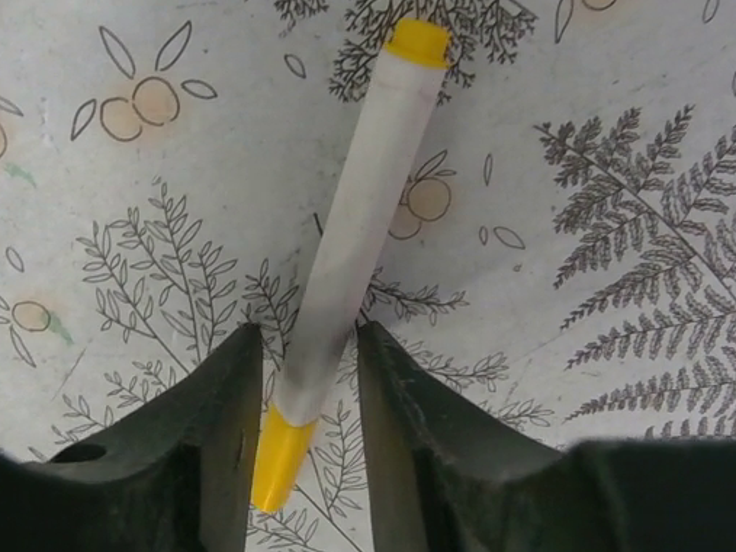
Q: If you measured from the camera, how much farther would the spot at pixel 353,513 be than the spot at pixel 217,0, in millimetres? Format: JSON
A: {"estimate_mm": 69}
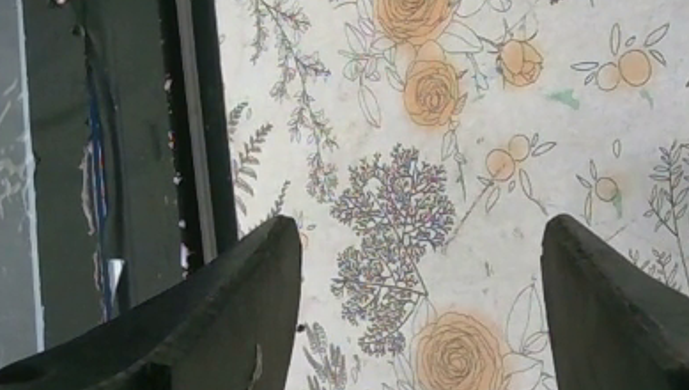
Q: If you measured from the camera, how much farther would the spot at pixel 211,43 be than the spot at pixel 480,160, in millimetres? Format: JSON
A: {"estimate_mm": 102}
